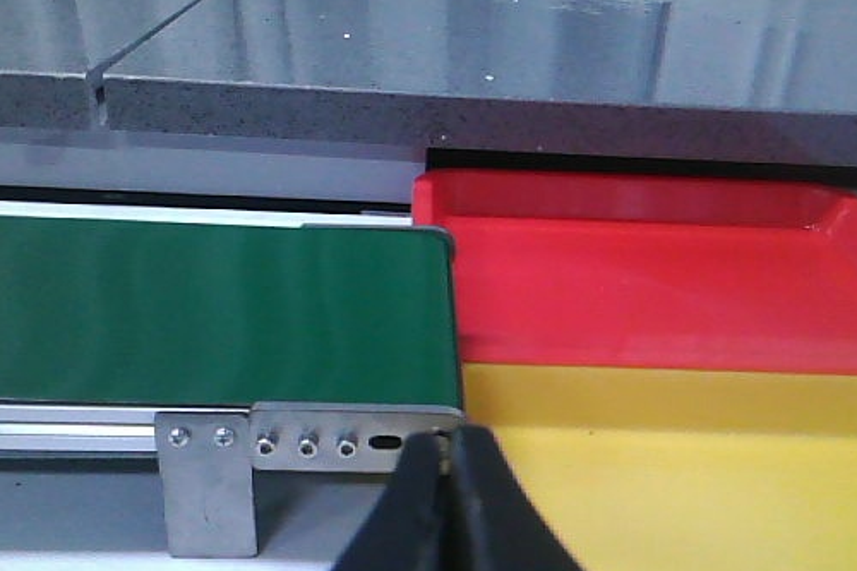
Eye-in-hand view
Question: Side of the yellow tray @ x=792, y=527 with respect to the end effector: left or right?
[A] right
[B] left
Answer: [A] right

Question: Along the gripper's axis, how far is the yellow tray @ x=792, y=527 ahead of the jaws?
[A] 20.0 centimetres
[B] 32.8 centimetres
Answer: [A] 20.0 centimetres

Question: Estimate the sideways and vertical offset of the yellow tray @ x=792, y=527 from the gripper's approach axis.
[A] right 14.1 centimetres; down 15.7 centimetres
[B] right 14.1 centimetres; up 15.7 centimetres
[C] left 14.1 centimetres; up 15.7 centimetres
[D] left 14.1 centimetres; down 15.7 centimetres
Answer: [A] right 14.1 centimetres; down 15.7 centimetres

